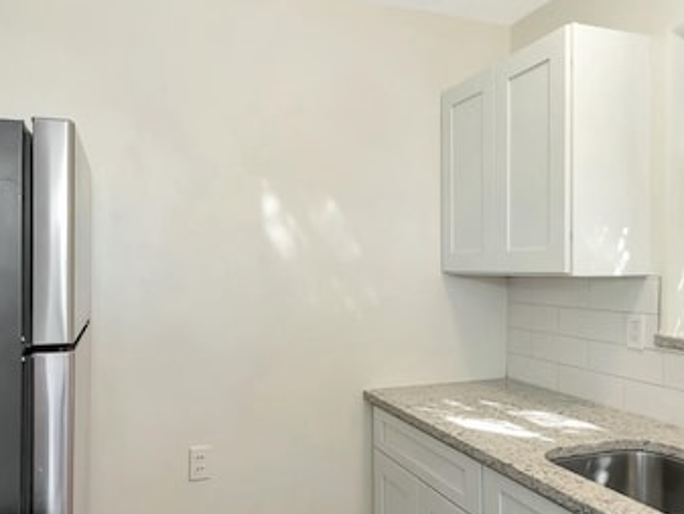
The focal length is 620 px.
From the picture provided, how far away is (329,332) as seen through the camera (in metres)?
2.35

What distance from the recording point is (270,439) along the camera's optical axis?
2255 millimetres

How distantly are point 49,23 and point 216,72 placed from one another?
1.76 ft

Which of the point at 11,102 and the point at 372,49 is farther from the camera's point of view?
the point at 372,49

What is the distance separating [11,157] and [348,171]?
4.25ft

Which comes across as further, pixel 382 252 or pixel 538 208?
pixel 382 252

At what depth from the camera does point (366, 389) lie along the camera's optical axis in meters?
2.39

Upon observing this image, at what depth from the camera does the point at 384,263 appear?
7.99ft

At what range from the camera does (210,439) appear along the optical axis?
217 cm

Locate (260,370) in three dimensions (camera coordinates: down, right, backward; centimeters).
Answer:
(42, -29, -225)

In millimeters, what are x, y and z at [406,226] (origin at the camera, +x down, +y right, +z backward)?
(-117, 260, -2478)

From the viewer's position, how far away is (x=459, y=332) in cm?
254

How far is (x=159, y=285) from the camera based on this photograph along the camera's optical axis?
2134 mm

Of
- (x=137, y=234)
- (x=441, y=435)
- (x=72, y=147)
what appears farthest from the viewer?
(x=137, y=234)

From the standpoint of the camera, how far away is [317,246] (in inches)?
92.1

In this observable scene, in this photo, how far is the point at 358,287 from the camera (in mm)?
2391

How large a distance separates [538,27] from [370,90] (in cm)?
72

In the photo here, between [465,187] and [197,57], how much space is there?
107 cm

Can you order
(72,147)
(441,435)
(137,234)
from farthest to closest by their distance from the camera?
(137,234)
(441,435)
(72,147)

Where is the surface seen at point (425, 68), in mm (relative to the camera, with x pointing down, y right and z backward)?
(-749, 335, -2526)

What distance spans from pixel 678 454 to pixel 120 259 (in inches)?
69.4

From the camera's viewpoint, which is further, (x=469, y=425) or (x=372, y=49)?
(x=372, y=49)

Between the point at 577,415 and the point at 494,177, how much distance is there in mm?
841
